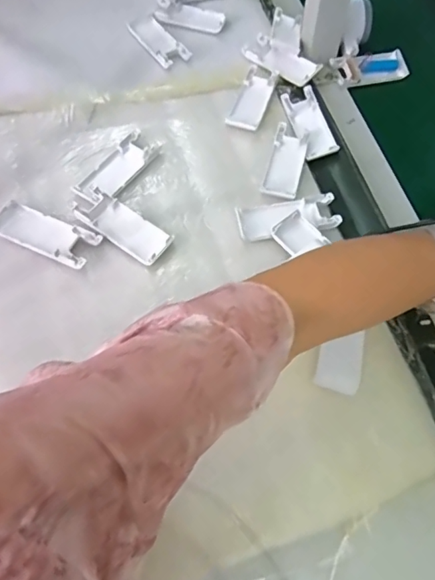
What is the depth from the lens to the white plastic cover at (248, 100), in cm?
57.9
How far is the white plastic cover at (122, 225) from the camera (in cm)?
48.1
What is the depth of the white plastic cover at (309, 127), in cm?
56.7
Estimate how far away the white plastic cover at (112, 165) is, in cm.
51.6
